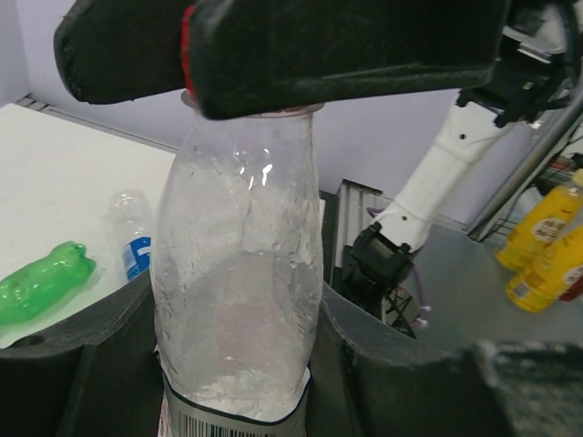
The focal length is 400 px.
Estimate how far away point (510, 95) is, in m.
0.409
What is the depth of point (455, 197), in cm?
82.4
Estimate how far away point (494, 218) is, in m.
0.790
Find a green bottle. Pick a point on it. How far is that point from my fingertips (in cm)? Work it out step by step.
Where the fingertips would meet: at (234, 268), depth ≈ 14.9 cm
Green bottle: at (34, 287), depth ≈ 48.3 cm
Forward = object depth - fingertip depth = 48.3 - 14.9 = 33.4 cm
Right of the fingertips ≈ -25.9 cm
Down from the fingertips ≈ 6.2 cm
Straight-line distance = √(forward² + right² + down²) = √(33.4² + (-25.9)² + 6.2²) = 42.7 cm
